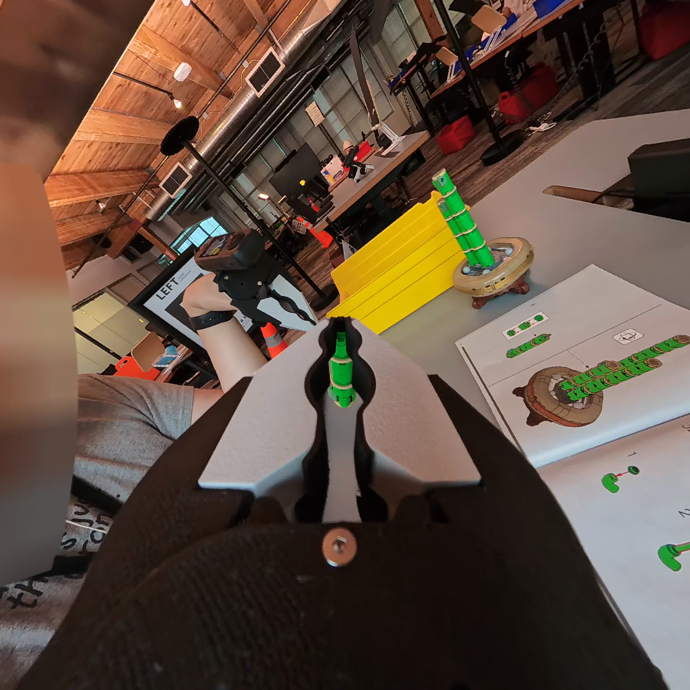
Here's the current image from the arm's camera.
Question: Could you estimate how far the spot at [329, 2] is from the camera? (in meters) Reply in plain English.
Answer: Depth: 4.72m.

Question: I'm trying to figure out if the spot at [262, 266] or the spot at [143, 52] is closer to the camera. Which? Reply in plain English.
Answer: That's the spot at [262, 266].

Question: When you look at this picture and think about how far things are from the camera, which would you say is nearer, the spot at [51, 158] or the spot at [589, 495]? Reply in plain English.
Answer: Looks like the spot at [589, 495].

Question: Estimate the camera's range to the spot at [577, 92]. (in meters) Reply in plain English.
Answer: It's about 2.58m away.

